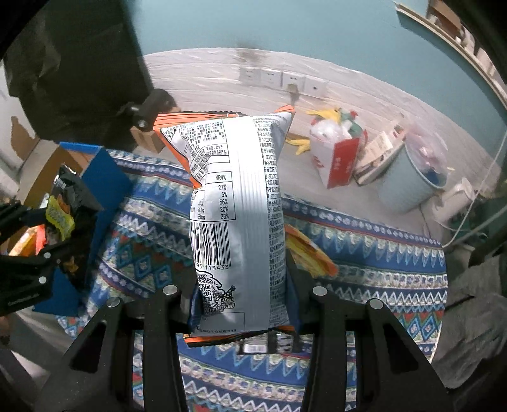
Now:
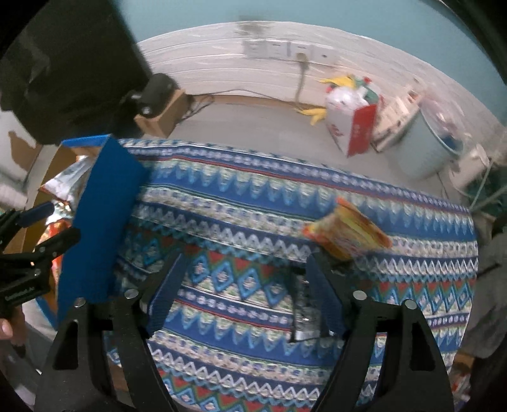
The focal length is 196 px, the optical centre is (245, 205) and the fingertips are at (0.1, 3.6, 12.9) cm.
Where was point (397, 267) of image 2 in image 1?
[354, 295]
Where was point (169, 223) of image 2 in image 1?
[143, 232]
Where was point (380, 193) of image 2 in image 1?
[339, 224]
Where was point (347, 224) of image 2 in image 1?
[293, 251]
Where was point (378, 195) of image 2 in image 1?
[338, 226]
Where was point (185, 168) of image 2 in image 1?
[163, 185]
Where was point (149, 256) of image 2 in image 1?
[122, 258]
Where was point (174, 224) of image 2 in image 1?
[147, 234]
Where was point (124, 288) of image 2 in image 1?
[98, 284]
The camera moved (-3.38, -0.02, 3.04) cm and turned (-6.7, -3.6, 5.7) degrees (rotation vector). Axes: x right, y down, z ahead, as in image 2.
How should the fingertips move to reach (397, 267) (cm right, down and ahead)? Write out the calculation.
Same point in image 1: (354, 295)
Lens distortion: too large to triangulate
Depth by eye ≈ 21.6 cm
Right of the camera ≈ 22.8 cm
Down from the camera ≈ 9.2 cm
From the fingertips = (right, down, depth) − fingertips = (22.8, 9.2, 21.6) − (0.1, 3.6, 12.9) = (22.7, 5.6, 8.7) cm
Would the fingertips close on that exact spot? no
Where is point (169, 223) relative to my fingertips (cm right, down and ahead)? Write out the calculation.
Same point in image 1: (143, 232)
Lens distortion: too large to triangulate
Depth by eye ≈ 26.5 cm
Right of the camera ≈ -10.9 cm
Down from the camera ≈ 2.6 cm
From the fingertips = (right, down, depth) − fingertips = (-10.9, 2.6, 26.5) − (0.1, 3.6, 12.9) = (-11.0, -1.0, 13.6) cm
Would the fingertips close on that exact spot? no
